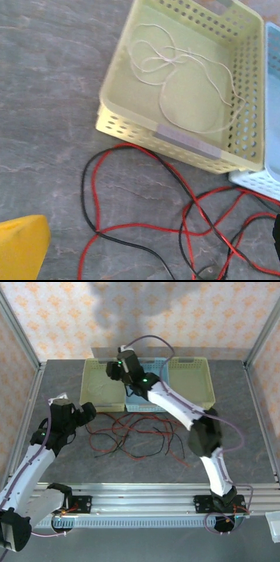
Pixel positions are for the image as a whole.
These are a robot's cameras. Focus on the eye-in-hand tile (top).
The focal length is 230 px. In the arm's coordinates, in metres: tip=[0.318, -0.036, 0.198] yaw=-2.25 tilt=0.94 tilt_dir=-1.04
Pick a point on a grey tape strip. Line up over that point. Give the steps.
Grey tape strip: pixel (186, 140)
Going straight down, the gripper lands at: (87, 234)
Error right in the picture ≈ 0.079 m
Error up in the picture ≈ 0.090 m
Picture right, in the arm's axes = (cos(yaw), sin(yaw)) = (cos(-2.25), sin(-2.25)) = (-0.628, -0.778)
Picture up, in the arm's axes = (-sin(yaw), cos(yaw)) = (0.778, -0.628)
Move = error right × picture right + error up × picture up = 0.079 × (-0.628, -0.778) + 0.090 × (0.778, -0.628) = (0.020, -0.118) m
Target = tip + move = (0.318, -0.036) + (0.020, -0.118) = (0.338, -0.154) m
Length of the move = √(0.020² + (-0.118)²) = 0.120 m
Lined up to begin with (within 0.02 m)? 0.120 ≥ 0.02, so no
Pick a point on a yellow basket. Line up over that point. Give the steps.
Yellow basket: pixel (121, 126)
Going straight down, the gripper lands at: (87, 234)
Error right in the picture ≈ 0.019 m
Error up in the picture ≈ 0.115 m
Picture right, in the arm's axes = (cos(yaw), sin(yaw)) = (cos(-2.25), sin(-2.25)) = (-0.628, -0.778)
Picture up, in the arm's axes = (-sin(yaw), cos(yaw)) = (0.778, -0.628)
Move = error right × picture right + error up × picture up = 0.019 × (-0.628, -0.778) + 0.115 × (0.778, -0.628) = (0.078, -0.087) m
Target = tip + move = (0.318, -0.036) + (0.078, -0.087) = (0.396, -0.123) m
Length of the move = √(0.078² + (-0.087)²) = 0.117 m
Lined up to begin with (within 0.02 m)? 0.117 ≥ 0.02, so no
